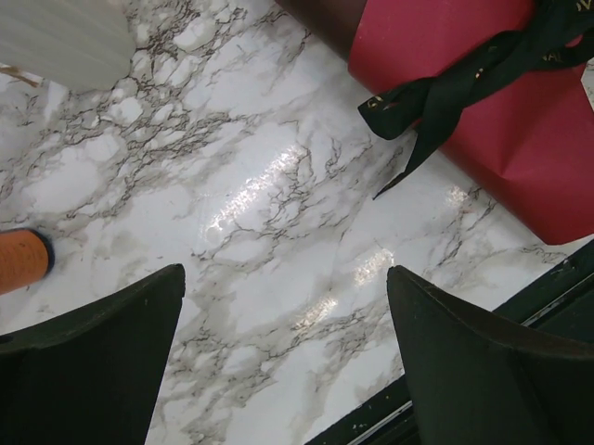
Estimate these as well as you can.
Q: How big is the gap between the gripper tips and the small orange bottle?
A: 29.5 cm.
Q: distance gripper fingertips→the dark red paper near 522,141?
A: 22.2 cm.
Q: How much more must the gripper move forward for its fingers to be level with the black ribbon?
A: 13.8 cm.
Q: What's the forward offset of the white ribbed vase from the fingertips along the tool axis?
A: 18.1 cm.
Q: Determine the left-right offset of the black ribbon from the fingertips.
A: 9.9 cm to the right.
